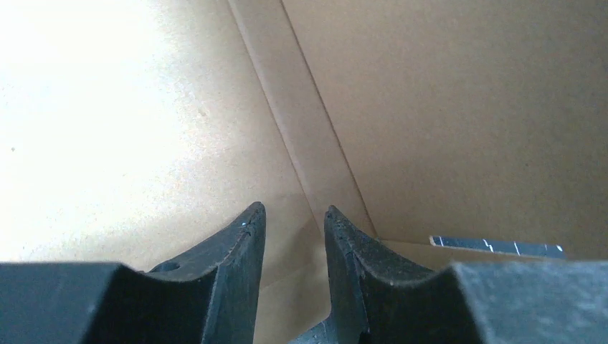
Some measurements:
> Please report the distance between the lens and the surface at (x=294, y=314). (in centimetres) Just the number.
15
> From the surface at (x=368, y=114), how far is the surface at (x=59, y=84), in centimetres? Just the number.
13
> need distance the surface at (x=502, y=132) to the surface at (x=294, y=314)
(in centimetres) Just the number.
12
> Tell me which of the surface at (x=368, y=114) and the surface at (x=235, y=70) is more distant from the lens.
surface at (x=235, y=70)
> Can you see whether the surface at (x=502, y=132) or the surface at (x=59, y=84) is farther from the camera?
surface at (x=59, y=84)
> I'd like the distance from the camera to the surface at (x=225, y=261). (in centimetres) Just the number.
8
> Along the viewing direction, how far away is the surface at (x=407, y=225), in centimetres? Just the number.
14
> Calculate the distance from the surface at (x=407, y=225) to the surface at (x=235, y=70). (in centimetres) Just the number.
11
